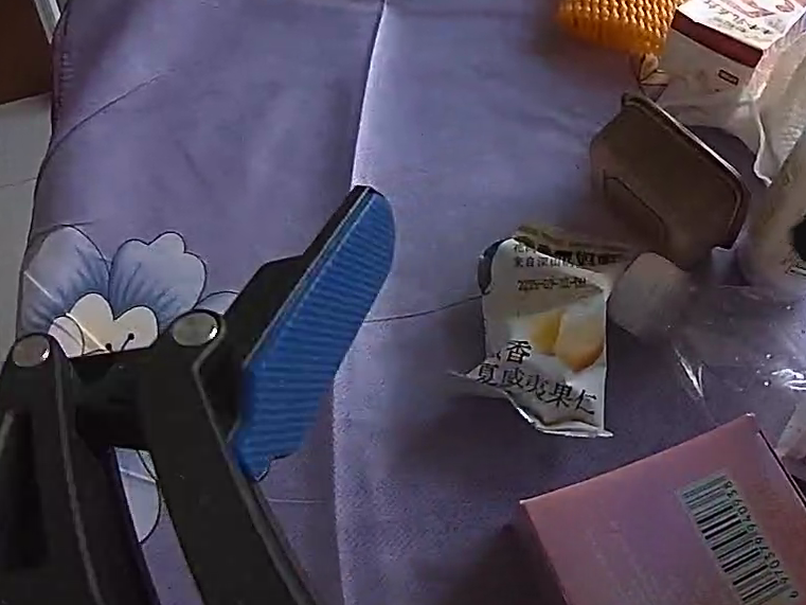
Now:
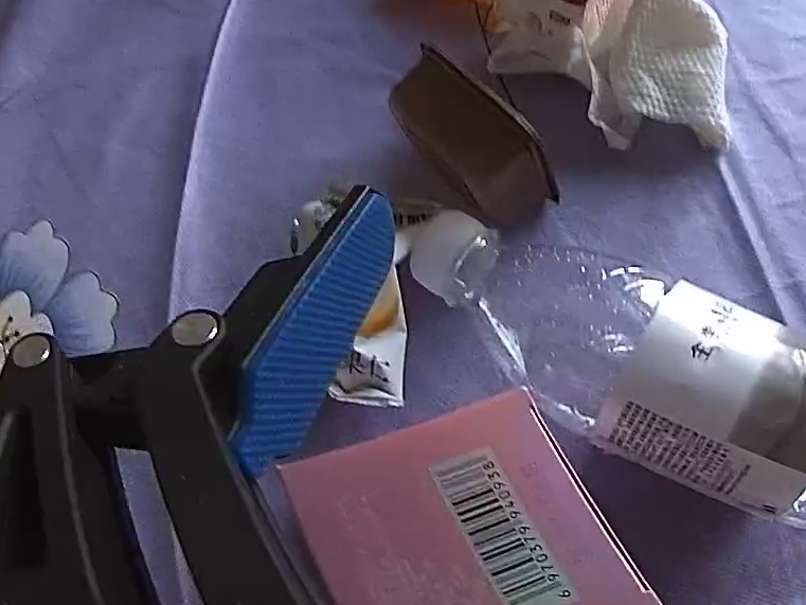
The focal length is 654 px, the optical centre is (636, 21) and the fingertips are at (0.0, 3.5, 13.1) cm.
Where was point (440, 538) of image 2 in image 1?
[686, 554]
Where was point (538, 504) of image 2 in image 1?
[770, 518]
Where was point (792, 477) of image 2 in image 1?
out of view
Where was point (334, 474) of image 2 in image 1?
[584, 503]
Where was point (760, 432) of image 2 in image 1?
out of view
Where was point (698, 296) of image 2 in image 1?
out of view
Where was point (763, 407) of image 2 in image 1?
out of view
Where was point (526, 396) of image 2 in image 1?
[754, 423]
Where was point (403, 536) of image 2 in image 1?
[651, 556]
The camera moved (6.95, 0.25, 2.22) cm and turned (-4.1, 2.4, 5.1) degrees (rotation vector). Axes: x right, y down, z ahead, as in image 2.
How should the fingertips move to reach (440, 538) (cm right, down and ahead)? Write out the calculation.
In image 1: (686, 554)
Lens distortion: too large to triangulate
Depth by eye ≈ 12.1 cm
Right of the camera ≈ -4.9 cm
Down from the camera ≈ 13.1 cm
Offset = (right, down, depth) − fingertips = (-4.9, 13.1, 12.1) − (0.0, 3.5, 13.1) = (-4.9, 9.6, -1.0) cm
Between the fingers? no
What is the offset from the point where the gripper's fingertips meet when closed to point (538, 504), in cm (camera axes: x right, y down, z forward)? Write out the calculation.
In image 1: (770, 518)
Lens distortion: too large to triangulate
Depth by eye ≈ 13.4 cm
Right of the camera ≈ -2.5 cm
Down from the camera ≈ 12.5 cm
Offset = (right, down, depth) − fingertips = (-2.5, 12.5, 13.4) − (0.0, 3.5, 13.1) = (-2.5, 9.0, 0.3) cm
Between the fingers? no
